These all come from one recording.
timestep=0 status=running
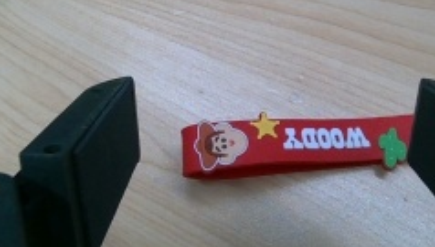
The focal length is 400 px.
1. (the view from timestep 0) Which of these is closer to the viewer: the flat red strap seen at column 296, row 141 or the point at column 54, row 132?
point at column 54, row 132
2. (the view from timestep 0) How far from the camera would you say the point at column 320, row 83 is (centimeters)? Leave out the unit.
16.1
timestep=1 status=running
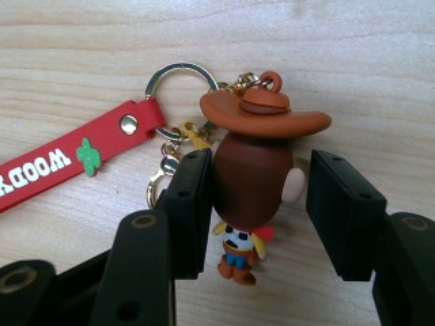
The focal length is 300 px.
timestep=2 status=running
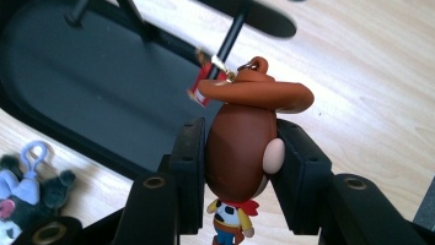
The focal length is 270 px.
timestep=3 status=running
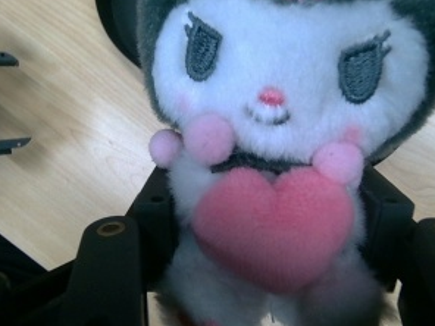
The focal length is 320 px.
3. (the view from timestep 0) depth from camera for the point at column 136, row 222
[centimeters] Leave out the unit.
13.8
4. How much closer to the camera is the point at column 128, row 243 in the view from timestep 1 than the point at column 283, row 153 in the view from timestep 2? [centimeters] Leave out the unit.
2.7
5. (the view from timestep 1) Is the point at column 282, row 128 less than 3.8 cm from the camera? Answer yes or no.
no
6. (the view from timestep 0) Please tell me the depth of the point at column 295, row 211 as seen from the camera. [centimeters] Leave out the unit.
13.8
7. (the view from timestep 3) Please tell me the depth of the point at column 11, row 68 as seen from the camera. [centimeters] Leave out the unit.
33.0
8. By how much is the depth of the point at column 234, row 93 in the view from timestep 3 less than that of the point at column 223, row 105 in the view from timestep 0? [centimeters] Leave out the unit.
9.7
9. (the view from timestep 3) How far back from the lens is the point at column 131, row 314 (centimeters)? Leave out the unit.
4.7
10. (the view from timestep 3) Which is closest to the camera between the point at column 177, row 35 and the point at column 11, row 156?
point at column 177, row 35
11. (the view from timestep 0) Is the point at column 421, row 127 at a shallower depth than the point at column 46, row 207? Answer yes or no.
no
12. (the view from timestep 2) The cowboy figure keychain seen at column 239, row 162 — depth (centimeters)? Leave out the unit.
8.9
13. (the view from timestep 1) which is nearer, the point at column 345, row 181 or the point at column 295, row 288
point at column 345, row 181
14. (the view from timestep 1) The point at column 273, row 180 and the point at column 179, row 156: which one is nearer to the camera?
point at column 273, row 180
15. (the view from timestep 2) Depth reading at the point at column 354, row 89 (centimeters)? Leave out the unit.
31.4
